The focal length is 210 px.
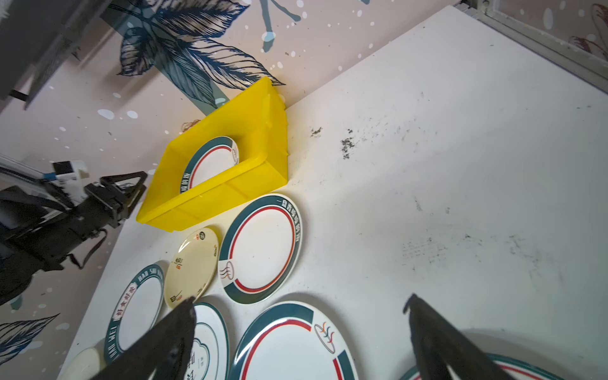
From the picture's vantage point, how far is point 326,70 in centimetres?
52.6

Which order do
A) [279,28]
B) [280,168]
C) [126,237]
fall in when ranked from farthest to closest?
[126,237] > [279,28] > [280,168]

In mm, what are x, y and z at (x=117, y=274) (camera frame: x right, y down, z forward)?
(-531, 236, 610)

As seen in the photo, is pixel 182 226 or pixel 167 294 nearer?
pixel 167 294

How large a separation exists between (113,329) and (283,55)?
0.69 m

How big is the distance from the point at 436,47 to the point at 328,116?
0.23m

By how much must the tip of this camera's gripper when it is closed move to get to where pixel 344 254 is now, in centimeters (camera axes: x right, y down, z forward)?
(5.8, 3.9, 20.5)

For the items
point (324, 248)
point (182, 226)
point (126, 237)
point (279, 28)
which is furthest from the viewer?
point (126, 237)

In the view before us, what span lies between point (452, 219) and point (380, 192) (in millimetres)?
93

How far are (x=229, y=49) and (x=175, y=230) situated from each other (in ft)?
1.40

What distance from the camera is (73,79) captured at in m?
0.49

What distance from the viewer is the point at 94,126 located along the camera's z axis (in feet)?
1.88

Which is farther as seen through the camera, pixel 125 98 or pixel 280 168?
pixel 125 98

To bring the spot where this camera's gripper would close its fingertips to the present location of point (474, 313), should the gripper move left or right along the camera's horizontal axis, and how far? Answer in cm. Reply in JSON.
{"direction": "right", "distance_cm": 16.7}

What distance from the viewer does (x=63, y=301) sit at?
24.30 inches

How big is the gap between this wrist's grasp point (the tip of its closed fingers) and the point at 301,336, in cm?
22.5

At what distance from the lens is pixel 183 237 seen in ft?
1.73

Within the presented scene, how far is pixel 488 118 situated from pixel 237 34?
0.48 metres

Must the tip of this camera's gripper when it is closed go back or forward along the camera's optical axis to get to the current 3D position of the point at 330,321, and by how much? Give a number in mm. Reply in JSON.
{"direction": "forward", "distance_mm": 156}

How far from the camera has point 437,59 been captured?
38.3cm

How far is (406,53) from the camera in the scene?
1.418 ft

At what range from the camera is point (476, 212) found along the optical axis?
244mm

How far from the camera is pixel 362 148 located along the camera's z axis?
1.226ft

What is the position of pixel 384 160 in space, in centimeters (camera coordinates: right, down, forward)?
(12.9, -3.9, 33.8)

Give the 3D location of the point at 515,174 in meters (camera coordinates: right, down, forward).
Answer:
(0.241, -0.013, 0.241)

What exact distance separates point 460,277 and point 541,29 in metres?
0.41

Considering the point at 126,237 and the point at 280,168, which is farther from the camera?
the point at 126,237
